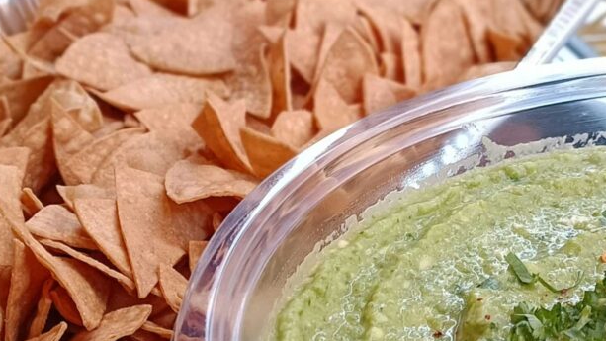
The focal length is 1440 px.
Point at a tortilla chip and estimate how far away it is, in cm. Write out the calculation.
Location: (153, 225)
Opposite edges: (139, 171), (155, 284)
Apparent span = √((155 - 139)² + (284 - 171)²) = 114 px
True span ≈ 5.2 cm
Depth = focal length × true span / apparent span = 1440 × 5.2 / 114 = 65.7 cm
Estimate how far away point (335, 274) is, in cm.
62.7
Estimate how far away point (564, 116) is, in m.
0.698
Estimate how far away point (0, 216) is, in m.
0.657
